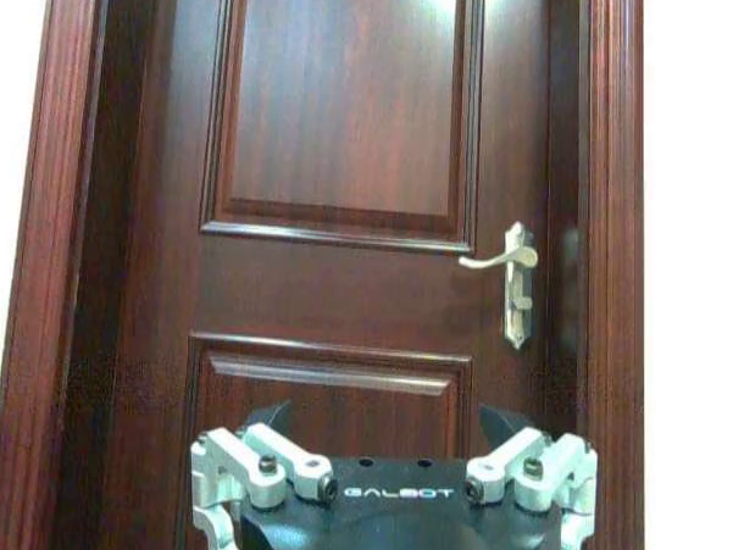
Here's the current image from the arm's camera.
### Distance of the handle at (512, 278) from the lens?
Along the camera's viewing axis, the handle at (512, 278) is 62.4 cm out.

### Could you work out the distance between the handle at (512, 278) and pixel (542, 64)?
Going straight from the handle at (512, 278) to pixel (542, 64) covers 28.5 cm.

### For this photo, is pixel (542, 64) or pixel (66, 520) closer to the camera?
Comparing pixel (542, 64) and pixel (66, 520), the smaller distance from the camera belongs to pixel (66, 520).

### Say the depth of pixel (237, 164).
Pixel (237, 164) lies at roughly 66.8 cm from the camera.

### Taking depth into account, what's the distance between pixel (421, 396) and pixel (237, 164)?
The actual distance between pixel (421, 396) and pixel (237, 164) is close to 41.8 cm.

